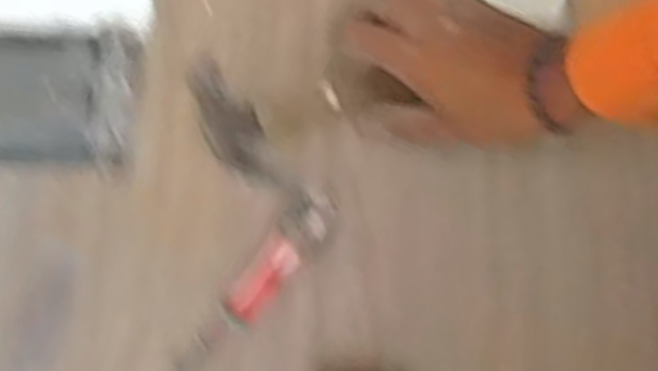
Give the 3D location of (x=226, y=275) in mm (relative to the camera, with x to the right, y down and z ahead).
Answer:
(-68, 60, 643)

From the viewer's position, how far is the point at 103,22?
70.4 cm

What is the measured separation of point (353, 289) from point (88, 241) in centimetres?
18.2

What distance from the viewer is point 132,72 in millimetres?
697

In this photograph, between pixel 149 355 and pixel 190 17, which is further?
pixel 190 17

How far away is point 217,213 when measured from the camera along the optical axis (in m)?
0.655

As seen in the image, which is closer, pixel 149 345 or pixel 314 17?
pixel 149 345

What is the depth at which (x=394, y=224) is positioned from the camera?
66.3cm

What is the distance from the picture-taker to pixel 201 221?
653 millimetres

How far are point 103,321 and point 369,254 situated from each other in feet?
0.597

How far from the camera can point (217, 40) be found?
2.242 ft

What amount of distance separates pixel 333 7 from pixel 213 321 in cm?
24.2

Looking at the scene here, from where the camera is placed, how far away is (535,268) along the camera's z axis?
0.676 m

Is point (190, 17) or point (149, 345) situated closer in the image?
point (149, 345)

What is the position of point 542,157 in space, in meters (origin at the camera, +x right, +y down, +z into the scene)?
(0.146, -0.020, 0.687)

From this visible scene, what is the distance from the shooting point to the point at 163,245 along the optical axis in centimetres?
64.8

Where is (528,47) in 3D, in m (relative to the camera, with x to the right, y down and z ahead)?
(0.119, -0.083, 0.591)

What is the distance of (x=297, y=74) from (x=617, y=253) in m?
0.249

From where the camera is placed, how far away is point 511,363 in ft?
2.163

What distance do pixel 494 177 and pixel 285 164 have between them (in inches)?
5.70

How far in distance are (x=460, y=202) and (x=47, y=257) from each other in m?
0.284
